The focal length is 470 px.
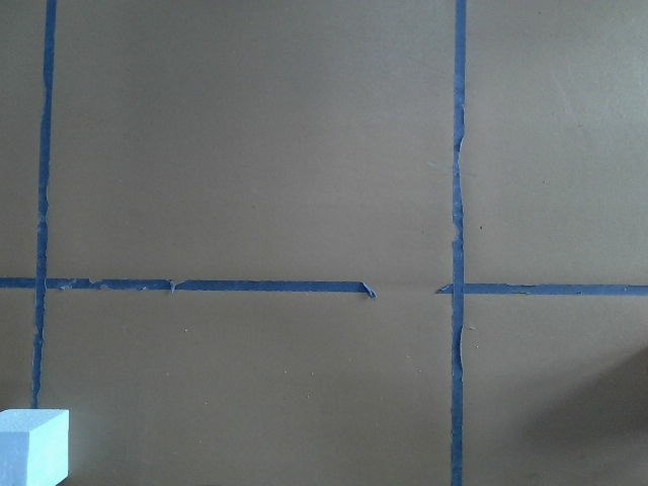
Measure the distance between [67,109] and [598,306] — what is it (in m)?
0.54

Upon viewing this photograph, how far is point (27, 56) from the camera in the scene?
1.490 ft

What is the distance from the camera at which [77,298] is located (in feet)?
1.45

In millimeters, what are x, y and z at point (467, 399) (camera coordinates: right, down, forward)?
(131, 146, 431)

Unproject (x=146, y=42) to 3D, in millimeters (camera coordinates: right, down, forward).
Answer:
(-173, -193, 453)

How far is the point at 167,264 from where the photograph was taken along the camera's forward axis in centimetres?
44.2

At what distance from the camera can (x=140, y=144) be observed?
1.470 ft

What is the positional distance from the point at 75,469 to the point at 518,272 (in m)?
0.45

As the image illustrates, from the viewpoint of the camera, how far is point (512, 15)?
44.8cm

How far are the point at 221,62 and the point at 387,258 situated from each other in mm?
247

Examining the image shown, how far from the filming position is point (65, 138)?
0.45 metres

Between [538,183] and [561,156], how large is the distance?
34mm

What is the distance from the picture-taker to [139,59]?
0.45 m

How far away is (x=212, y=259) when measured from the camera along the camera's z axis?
442 mm

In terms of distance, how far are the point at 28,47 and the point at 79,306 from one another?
0.26 meters

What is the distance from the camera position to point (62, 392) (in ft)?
1.44

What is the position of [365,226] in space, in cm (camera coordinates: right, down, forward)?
(3.7, -1.4, 44.1)

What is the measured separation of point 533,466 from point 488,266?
0.19 m
